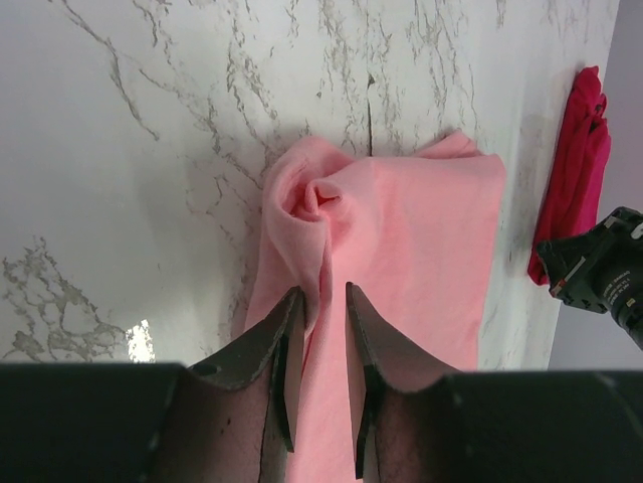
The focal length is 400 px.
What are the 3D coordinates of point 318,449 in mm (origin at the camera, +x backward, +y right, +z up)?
(-208, -4, -109)

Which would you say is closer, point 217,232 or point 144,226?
point 144,226

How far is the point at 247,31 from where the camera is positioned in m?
0.14

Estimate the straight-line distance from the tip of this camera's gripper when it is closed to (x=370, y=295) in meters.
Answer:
0.07

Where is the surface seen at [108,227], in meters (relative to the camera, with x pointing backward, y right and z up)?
(-0.123, -0.069, 0.005)

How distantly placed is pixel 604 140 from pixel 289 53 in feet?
1.39

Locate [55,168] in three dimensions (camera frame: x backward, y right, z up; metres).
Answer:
(-0.110, -0.076, 0.021)

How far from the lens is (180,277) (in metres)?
0.14

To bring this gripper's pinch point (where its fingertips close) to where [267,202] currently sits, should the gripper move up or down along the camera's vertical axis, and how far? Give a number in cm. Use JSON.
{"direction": "up", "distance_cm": 3.4}

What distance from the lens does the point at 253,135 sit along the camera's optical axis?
0.15m

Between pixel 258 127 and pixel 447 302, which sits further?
pixel 447 302

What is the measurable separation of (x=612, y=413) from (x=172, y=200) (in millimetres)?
133

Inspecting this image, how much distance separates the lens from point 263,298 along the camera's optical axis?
16.6 centimetres

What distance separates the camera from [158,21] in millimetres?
120

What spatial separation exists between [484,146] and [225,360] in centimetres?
28.7

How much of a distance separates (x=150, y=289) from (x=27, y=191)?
48 mm

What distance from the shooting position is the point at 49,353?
119mm

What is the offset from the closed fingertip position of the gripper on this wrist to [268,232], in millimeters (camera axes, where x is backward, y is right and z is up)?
(-3, -21, 23)

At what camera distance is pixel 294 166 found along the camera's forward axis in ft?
0.52

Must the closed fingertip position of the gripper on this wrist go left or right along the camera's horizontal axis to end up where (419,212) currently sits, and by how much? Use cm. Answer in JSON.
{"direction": "right", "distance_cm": 5.3}

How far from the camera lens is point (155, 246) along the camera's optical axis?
135 millimetres

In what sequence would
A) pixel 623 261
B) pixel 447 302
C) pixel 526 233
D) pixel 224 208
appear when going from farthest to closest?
pixel 526 233, pixel 623 261, pixel 447 302, pixel 224 208

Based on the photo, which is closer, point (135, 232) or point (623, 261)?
point (135, 232)

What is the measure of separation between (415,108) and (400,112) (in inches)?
0.58

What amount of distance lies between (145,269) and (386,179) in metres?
0.12

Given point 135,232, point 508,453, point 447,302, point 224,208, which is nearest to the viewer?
point 508,453

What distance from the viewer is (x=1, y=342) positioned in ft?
0.36
